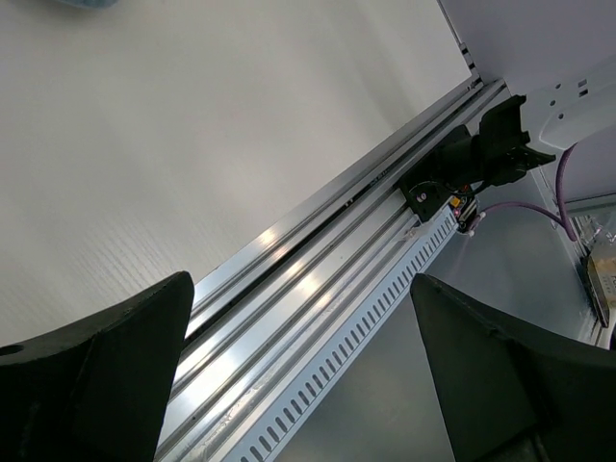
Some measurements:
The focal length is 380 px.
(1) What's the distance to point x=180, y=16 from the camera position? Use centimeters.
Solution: 35.7
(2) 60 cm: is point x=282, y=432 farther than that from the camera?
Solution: no
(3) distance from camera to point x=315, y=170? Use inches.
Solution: 16.6
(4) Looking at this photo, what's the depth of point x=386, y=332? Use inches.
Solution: 17.5
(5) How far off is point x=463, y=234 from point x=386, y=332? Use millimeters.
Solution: 218
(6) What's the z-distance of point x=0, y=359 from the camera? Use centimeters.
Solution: 6.6
